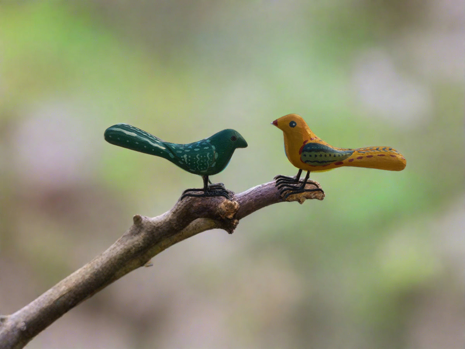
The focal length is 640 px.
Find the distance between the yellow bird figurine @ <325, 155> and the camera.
44.1 centimeters
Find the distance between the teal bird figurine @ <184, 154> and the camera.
43.5 centimeters
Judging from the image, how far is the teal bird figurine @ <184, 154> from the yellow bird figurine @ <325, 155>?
9.7 centimeters
